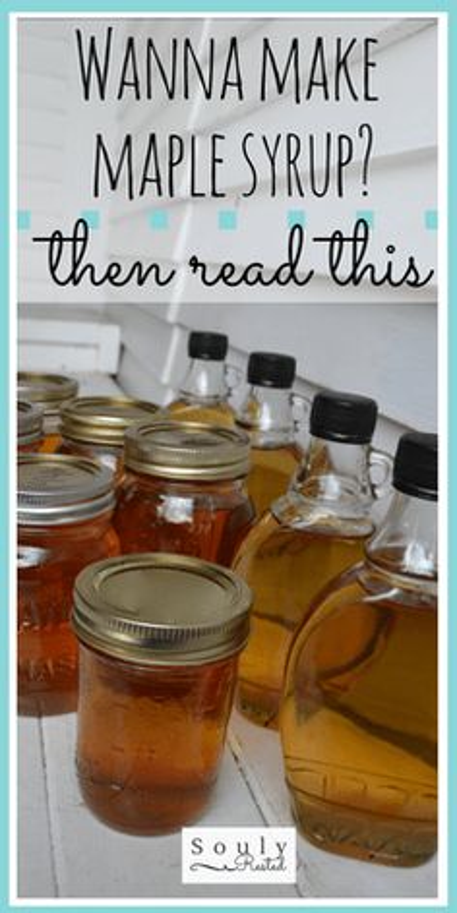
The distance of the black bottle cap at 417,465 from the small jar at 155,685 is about 13.6 centimetres.
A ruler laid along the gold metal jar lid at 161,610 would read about 7.0 centimetres.
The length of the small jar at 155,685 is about 11.3 centimetres.
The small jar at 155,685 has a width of 6.2 centimetres.
